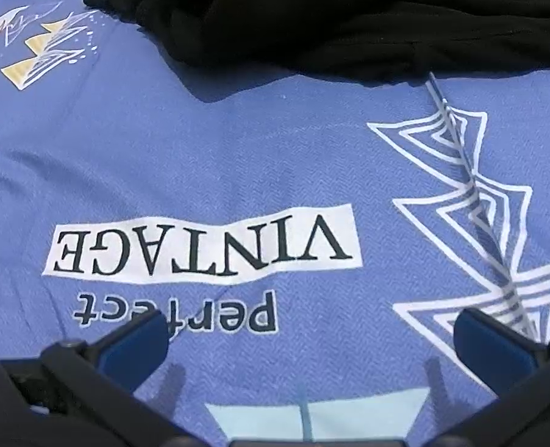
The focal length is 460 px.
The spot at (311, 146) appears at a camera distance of 10.2 inches.
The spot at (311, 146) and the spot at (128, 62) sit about 7.1 inches from each other.
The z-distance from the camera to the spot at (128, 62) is 13.3 inches.
